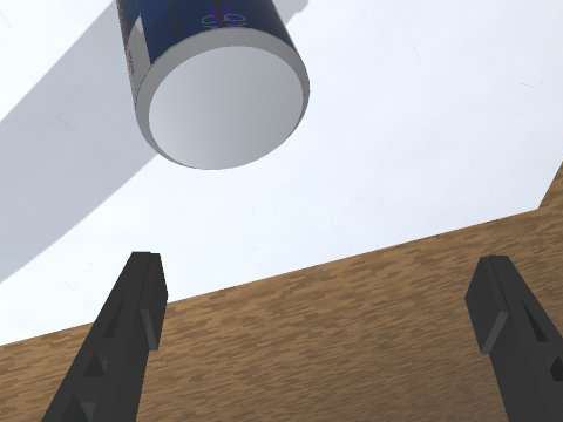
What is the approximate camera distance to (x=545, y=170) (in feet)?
1.73

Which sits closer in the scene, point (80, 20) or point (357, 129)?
point (80, 20)

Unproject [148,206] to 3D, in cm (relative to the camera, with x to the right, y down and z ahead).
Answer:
(-9.9, -0.3, 41.4)

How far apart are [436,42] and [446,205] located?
0.20m

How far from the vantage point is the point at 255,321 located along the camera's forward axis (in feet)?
6.45

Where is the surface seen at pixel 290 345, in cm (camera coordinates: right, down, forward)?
(3.4, 52.8, 219.2)

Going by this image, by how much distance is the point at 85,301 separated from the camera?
0.48 meters

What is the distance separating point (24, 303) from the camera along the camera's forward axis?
46.1 centimetres

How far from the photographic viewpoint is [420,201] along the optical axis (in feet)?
1.67

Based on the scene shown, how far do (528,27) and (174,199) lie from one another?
0.910 ft

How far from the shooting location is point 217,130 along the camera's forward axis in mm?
212

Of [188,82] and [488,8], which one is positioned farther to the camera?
[488,8]

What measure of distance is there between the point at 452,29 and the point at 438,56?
0.068ft

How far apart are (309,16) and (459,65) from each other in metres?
0.13

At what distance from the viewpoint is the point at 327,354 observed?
236.5 centimetres

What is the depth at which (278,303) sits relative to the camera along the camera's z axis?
1.91 meters
